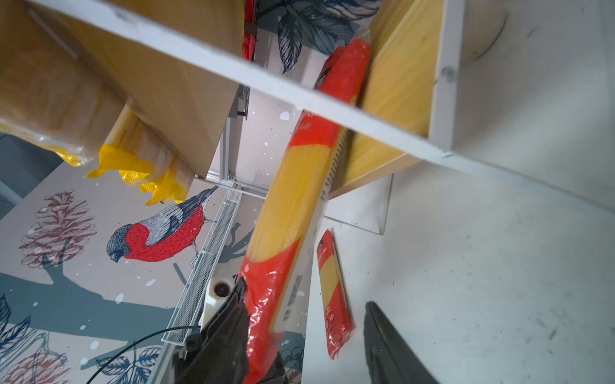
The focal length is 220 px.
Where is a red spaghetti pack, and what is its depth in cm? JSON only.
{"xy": [338, 319], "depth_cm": 43.4}
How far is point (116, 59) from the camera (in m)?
0.119
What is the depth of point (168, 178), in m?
0.246
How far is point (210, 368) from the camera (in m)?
0.061
